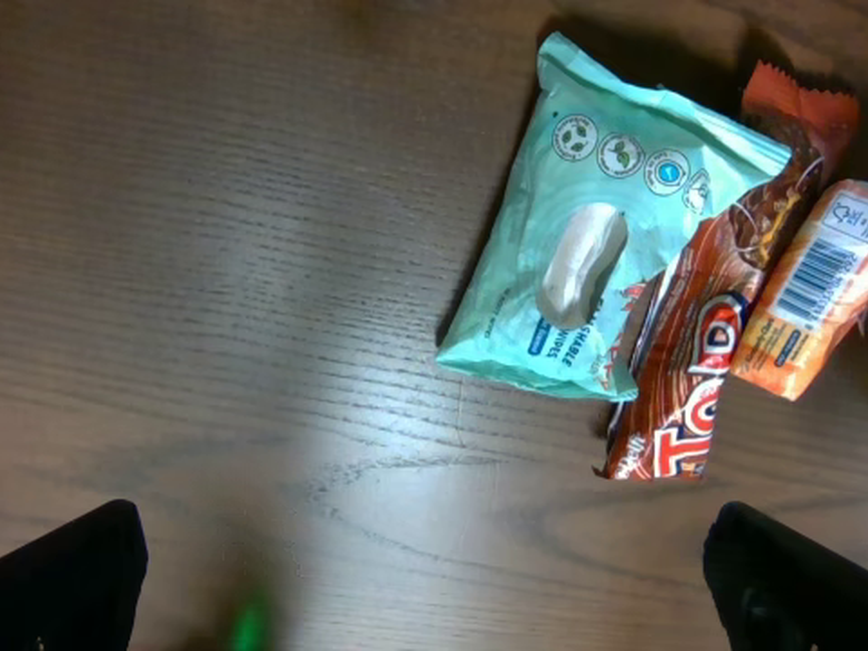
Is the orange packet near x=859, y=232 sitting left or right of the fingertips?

For the orange packet near x=859, y=232, it's right.

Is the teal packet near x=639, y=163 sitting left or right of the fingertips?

For the teal packet near x=639, y=163, it's right.

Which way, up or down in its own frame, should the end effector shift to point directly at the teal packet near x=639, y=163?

It's up in the gripper's frame.

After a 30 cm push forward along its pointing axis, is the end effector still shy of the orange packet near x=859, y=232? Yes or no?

No.

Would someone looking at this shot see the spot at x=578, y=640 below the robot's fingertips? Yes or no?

Yes.

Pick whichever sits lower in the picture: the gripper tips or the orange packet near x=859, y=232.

In the picture, the gripper tips appear lower than the orange packet near x=859, y=232.

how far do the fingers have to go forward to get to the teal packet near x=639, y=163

11.2 cm more.

